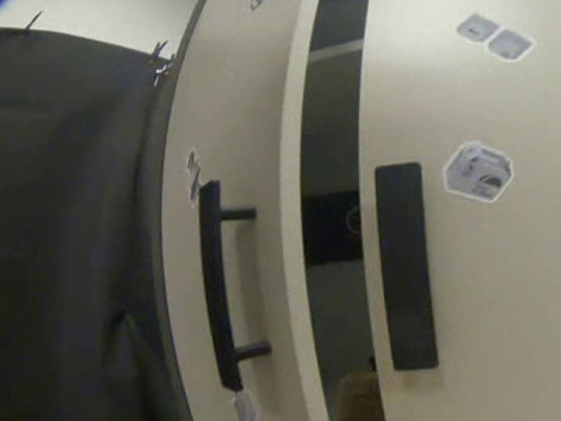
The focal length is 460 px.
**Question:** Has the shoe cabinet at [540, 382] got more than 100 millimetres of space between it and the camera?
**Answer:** yes

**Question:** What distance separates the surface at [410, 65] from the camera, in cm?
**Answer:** 31.2 centimetres

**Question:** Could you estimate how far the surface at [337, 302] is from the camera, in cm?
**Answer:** 68.6 centimetres

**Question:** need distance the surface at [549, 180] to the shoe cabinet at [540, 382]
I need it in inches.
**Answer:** 6.2 inches

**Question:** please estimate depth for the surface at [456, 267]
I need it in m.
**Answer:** 0.270 metres

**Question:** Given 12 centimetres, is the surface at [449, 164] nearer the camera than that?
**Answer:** no

